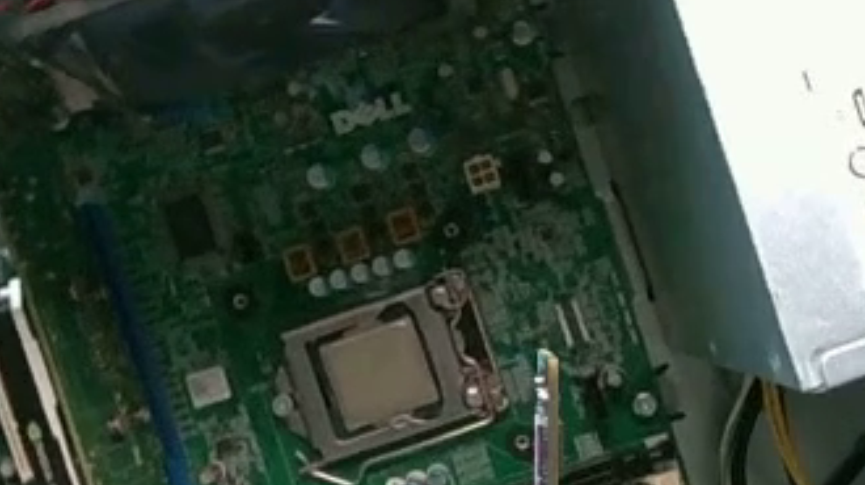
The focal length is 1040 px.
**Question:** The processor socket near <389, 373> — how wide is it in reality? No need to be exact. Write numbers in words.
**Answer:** seven centimetres

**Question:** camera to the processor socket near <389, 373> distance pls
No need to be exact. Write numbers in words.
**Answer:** thirty-four centimetres

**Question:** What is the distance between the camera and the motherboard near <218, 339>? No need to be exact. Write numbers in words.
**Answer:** thirty-five centimetres

